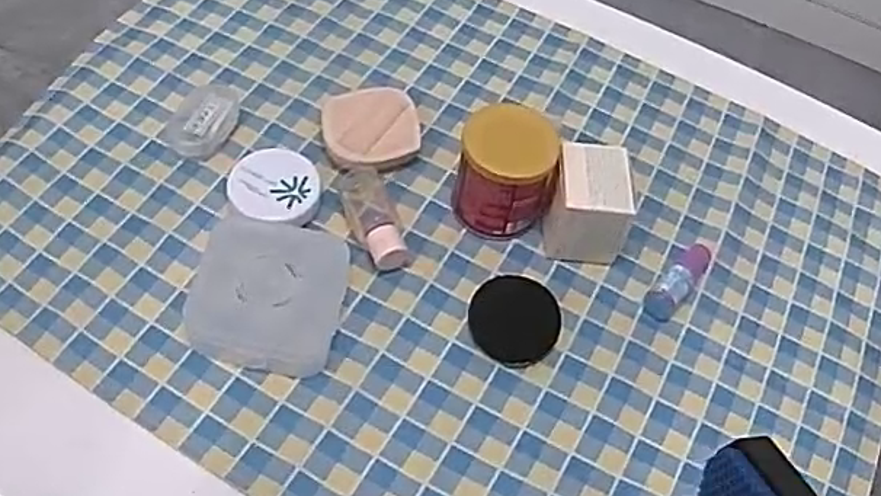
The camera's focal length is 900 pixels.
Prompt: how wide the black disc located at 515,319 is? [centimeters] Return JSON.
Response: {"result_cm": 6}

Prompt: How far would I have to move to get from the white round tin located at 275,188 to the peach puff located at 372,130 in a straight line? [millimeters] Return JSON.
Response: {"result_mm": 76}

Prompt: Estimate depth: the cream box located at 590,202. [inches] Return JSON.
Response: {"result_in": 19}

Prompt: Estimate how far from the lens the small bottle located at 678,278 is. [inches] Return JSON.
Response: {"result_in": 19}

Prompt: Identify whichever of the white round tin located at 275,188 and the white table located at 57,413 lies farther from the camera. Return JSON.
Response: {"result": "white round tin"}

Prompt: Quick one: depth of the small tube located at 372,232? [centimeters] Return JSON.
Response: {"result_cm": 51}

